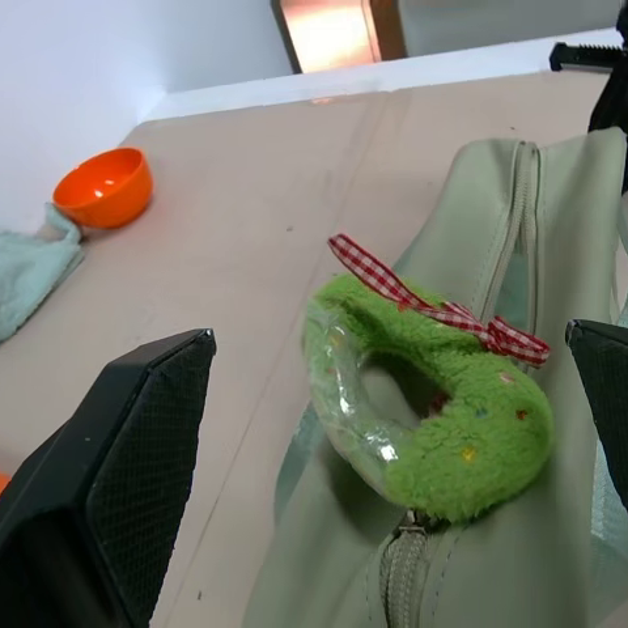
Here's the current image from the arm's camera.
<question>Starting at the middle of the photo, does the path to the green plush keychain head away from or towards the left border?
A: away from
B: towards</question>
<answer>A</answer>
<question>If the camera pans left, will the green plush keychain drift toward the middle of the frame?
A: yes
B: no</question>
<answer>B</answer>
